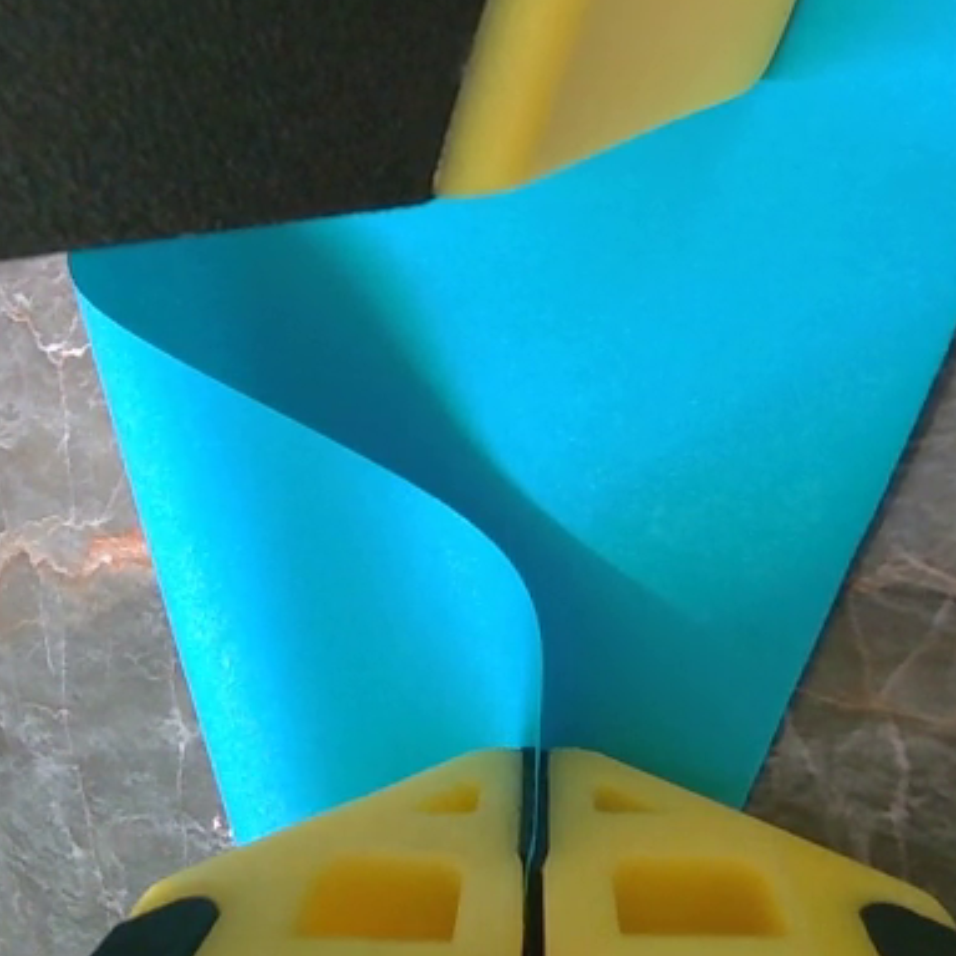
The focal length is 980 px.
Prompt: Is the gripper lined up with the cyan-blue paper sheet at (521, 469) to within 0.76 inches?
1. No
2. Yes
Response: 1

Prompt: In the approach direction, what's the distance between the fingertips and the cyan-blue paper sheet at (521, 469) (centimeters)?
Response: 1.1 centimeters.

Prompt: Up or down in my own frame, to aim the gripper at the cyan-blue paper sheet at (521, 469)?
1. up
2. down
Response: 1

